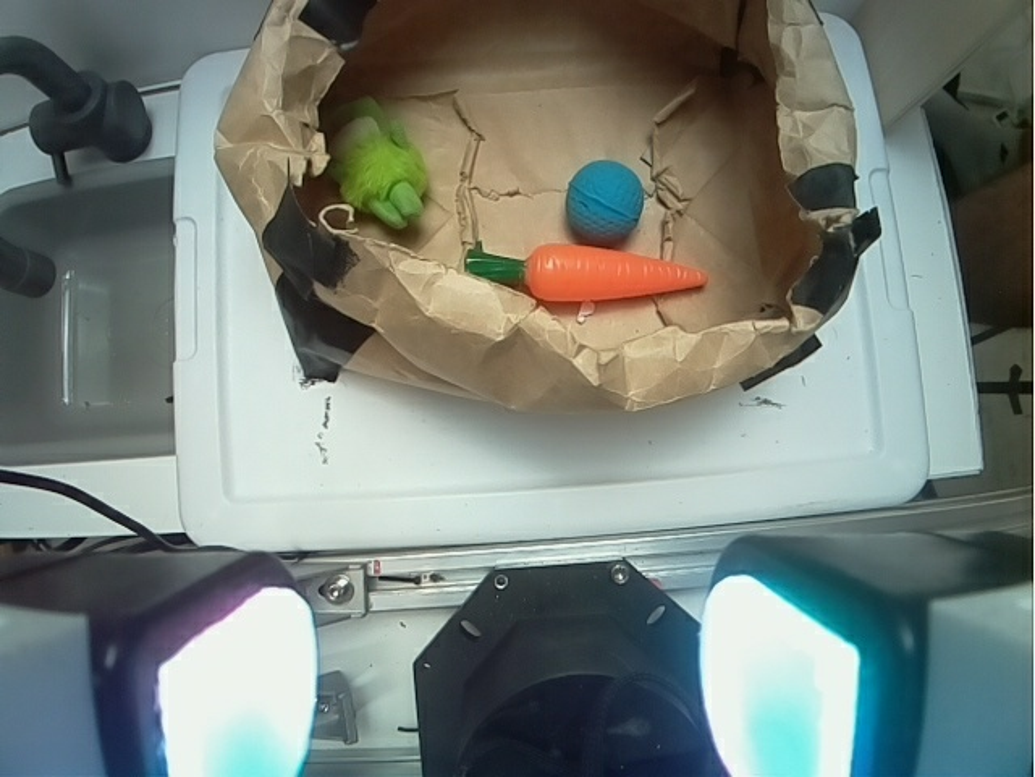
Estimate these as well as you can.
the blue ball at pixel (605, 193) width estimate (millimeters): 39
depth reading for the blue ball at pixel (605, 193) (millimeters): 268
